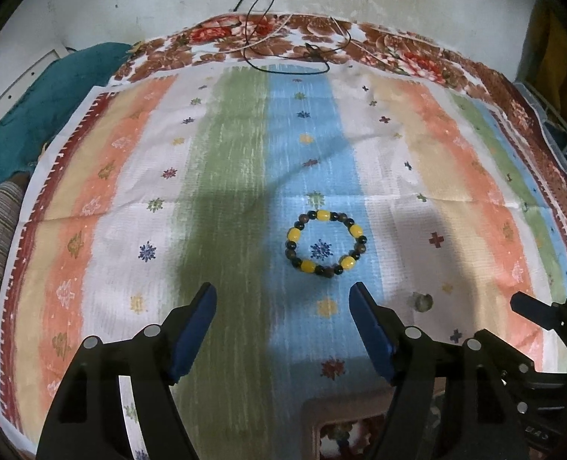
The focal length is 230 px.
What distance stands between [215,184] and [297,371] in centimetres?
22.1

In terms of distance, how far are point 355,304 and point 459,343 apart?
18.9 cm

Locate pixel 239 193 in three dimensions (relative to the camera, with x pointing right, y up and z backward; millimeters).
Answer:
(-50, 42, -260)

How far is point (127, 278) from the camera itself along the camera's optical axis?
0.660ft

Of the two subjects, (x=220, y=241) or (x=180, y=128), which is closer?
(x=220, y=241)

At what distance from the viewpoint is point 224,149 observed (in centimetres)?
29.4

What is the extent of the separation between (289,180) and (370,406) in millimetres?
258

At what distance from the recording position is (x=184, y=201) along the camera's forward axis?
0.821 ft

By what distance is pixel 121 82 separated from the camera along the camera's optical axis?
43.8 centimetres

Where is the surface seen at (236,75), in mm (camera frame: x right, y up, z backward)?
(-99, 329, -405)

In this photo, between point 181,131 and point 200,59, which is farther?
point 200,59

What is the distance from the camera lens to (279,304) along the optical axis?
0.20 metres

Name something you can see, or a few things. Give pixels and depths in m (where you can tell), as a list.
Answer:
- box (312, 412): 0.152 m
- striped cloth (447, 161): 0.301 m
- black cord (290, 56)

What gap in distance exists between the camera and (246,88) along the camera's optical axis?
37.5 centimetres

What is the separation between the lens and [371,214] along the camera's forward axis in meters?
0.25

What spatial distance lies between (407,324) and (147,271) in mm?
268

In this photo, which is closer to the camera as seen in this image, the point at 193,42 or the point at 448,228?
the point at 448,228

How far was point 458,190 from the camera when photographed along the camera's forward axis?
0.27 metres
